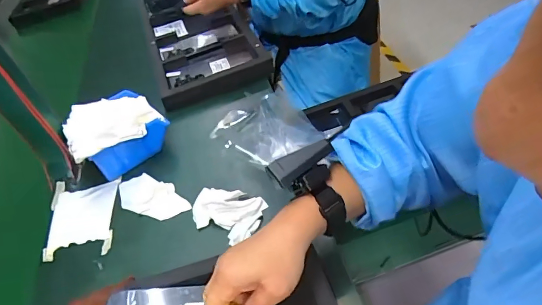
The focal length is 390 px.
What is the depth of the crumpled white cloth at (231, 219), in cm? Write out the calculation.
Edges: (197, 197), (258, 228)
Actual span ≈ 9.3 cm
Span in the image = √((258 - 197)² + (228 - 197)²) = 68 px
Distance from the camera = focal length · actual span / span in the image = 390 · 9.3 / 68 = 53.3 cm
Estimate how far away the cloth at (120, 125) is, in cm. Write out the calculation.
Edges: (68, 149), (158, 112)
Actual span ≈ 15.6 cm
Span in the image = √((158 - 68)² + (149 - 112)²) = 97 px
Distance from the camera = focal length · actual span / span in the image = 390 · 15.6 / 97 = 62.7 cm
